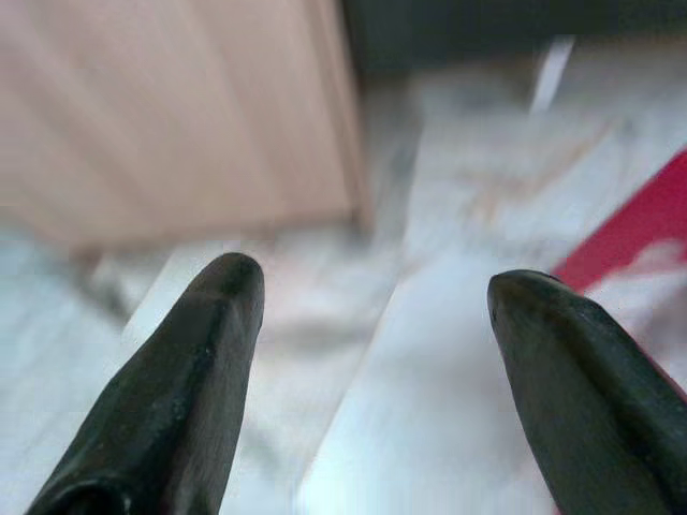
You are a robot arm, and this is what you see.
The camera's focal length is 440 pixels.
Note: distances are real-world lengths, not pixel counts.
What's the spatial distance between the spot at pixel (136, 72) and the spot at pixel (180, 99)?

5.1 cm.

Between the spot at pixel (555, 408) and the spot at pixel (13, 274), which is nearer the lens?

The spot at pixel (555, 408).

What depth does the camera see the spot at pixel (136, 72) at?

45.5 cm.

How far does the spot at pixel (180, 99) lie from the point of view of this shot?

49.1 cm.

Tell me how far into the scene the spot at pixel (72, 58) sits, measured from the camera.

43.7 cm.

